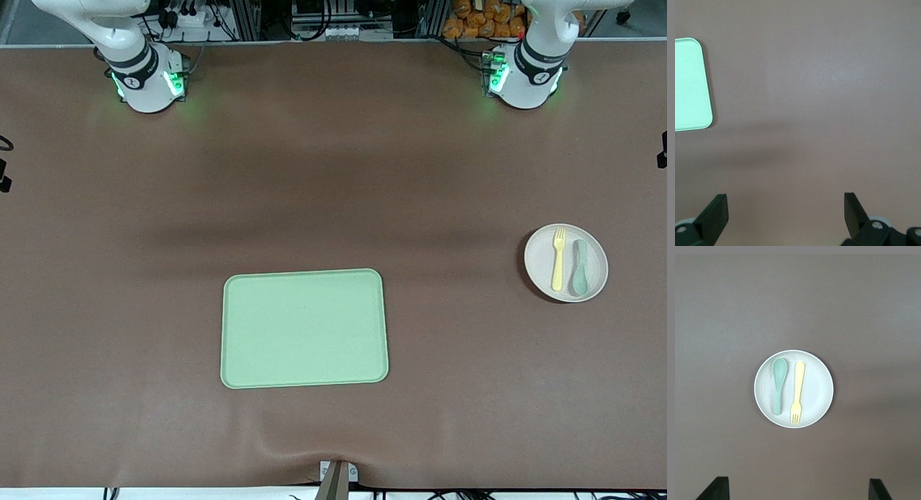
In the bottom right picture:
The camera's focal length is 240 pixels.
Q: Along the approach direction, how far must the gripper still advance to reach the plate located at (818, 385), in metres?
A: About 0.444 metres.
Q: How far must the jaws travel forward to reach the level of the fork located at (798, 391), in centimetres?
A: About 44.2 centimetres.
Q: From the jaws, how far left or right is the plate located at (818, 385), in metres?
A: Right 0.021 metres.
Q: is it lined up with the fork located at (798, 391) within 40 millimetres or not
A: No.
